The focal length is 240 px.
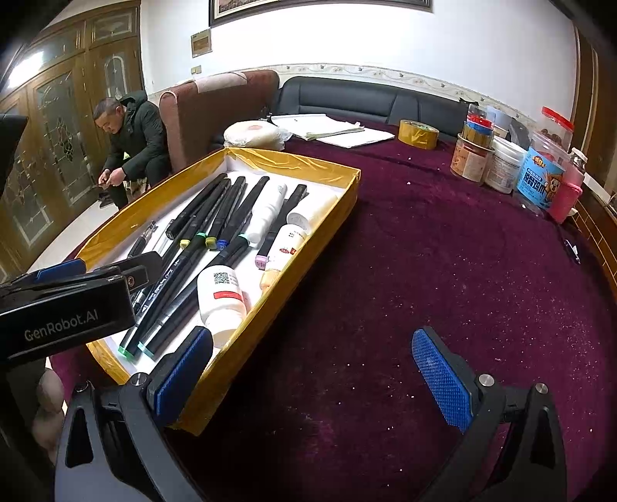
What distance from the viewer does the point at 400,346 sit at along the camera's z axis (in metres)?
0.164

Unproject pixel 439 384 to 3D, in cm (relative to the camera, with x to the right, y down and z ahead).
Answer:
(5.2, 4.9, 7.7)

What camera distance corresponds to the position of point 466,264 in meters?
0.224

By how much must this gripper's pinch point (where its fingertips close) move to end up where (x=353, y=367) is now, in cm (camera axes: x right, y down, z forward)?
(2.9, 3.8, 2.4)

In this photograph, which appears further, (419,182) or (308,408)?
(419,182)

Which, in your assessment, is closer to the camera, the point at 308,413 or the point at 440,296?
the point at 308,413

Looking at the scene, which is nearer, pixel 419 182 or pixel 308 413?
pixel 308 413

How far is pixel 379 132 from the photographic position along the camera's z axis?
532 mm

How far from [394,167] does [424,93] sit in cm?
128.3

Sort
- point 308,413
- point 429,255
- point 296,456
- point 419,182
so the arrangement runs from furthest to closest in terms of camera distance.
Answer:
point 419,182, point 429,255, point 308,413, point 296,456

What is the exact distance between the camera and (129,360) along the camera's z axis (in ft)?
0.459

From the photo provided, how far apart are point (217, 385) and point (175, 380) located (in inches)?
2.12

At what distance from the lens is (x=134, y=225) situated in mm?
237

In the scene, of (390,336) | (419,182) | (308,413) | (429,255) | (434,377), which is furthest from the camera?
(419,182)

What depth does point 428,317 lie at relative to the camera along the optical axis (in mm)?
181

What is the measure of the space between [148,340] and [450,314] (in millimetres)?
253

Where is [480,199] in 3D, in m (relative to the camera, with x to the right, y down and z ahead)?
(0.300, -0.111, 0.330)

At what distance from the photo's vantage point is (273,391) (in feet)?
0.462

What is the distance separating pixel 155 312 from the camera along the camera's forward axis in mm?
167

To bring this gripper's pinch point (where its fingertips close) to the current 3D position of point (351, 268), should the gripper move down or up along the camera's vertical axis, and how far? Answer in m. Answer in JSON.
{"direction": "up", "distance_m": 0.030}

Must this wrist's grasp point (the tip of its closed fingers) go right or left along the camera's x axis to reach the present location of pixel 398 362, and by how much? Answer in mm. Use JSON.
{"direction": "right", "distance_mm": 63}

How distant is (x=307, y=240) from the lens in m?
0.180

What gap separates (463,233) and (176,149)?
145.1 cm

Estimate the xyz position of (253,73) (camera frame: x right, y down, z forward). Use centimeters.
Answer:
(-40.4, -134.6, 127.2)

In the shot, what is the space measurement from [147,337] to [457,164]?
1.763ft

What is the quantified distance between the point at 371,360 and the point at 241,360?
0.090 meters

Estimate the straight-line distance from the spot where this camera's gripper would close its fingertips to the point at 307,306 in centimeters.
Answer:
6.1
